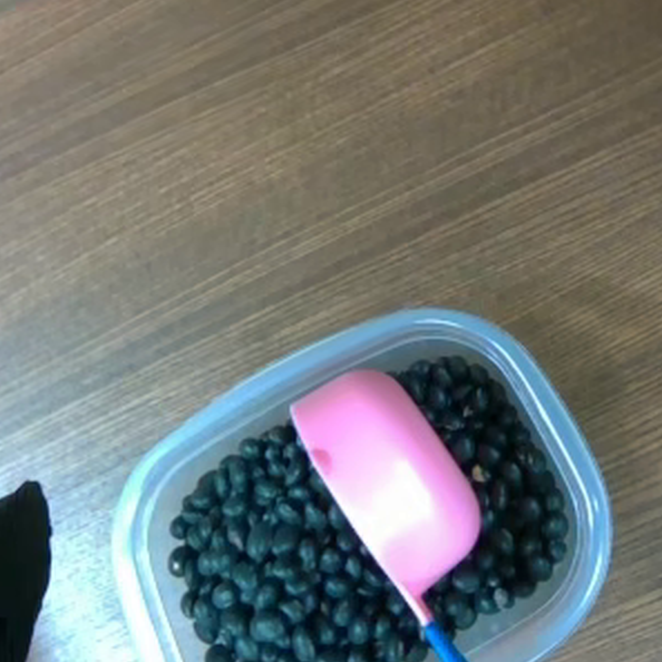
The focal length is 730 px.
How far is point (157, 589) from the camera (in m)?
0.248
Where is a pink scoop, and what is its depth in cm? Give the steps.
Location: (380, 458)
Edge pixels: (330, 384), (453, 568)
Size in the image = sqrt((453 - 330)^2 + (568 - 384)^2) = 221 px
True size ≈ 7.0 cm
Distance = focal length * true size / size in the image = 730 * 7.0 / 221 = 23.1 cm
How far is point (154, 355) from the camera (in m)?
0.340
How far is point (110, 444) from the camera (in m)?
0.333
